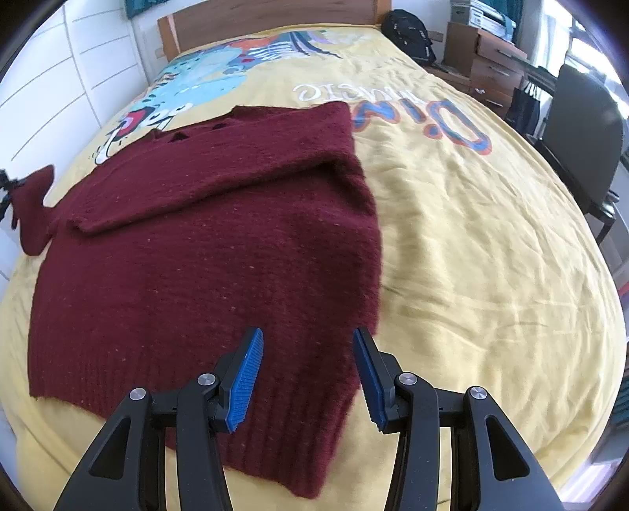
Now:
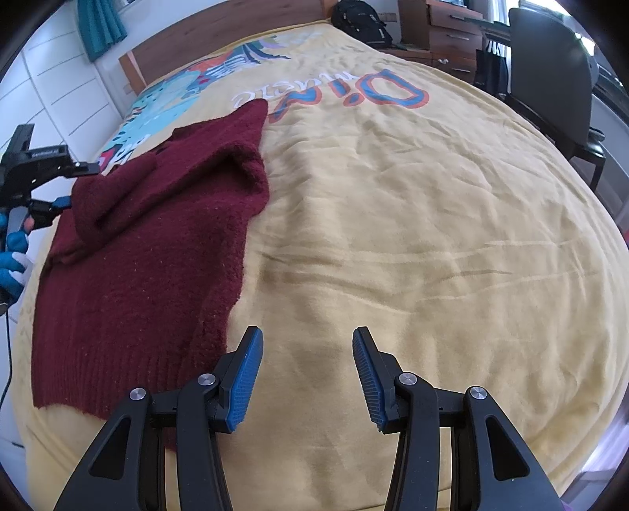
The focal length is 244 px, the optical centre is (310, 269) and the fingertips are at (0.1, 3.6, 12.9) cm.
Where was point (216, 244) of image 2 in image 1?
[344, 267]
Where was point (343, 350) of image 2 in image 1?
[449, 378]
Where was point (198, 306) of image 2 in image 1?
[318, 331]
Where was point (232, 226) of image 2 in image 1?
[370, 254]
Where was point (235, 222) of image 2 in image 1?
[373, 251]
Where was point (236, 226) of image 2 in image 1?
[374, 255]
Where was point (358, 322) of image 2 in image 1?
[458, 356]
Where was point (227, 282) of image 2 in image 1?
[371, 316]
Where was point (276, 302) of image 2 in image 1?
[392, 333]
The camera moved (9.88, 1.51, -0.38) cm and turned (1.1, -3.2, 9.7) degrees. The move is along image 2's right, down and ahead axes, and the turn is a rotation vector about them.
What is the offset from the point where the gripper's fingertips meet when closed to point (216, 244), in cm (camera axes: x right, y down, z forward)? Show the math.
In image 1: (344, 267)
Lens distortion: small
Corrected for the turn = (344, 267) rotated by (-1.1, 3.2, -9.7) degrees = (358, 265)
Shift in x = 358 - 216 = 142 px
Pixels from centre = 358 - 310 = 48 px
Depth = (focal length × move right - pixels from centre × move ahead) / shift = (244 × 9.88 - 48 × (-0.38)) / 142 = (2410.72 - (-18.24)) / 142 = 2428.96 / 142 = 17.1 cm
Right of the camera ≈ -7.0 cm
Down from the camera ≈ -1.8 cm
From the fingertips = (right, down, depth) - fingertips = (-7.0, -1.8, 17.1) - (0.1, 3.6, 12.9) = (-7.1, -5.4, 4.2) cm
Between the fingers? no
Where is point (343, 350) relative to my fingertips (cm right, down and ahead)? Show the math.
In image 1: (449, 378)
Lens distortion: too large to triangulate
Depth by eye ≈ 13.7 cm
Right of the camera ≈ 2.0 cm
Down from the camera ≈ 4.7 cm
From the fingertips = (right, down, depth) - fingertips = (2.0, 4.7, 13.7) - (0.1, 3.6, 12.9) = (1.9, 1.1, 0.8) cm
Between the fingers? maybe
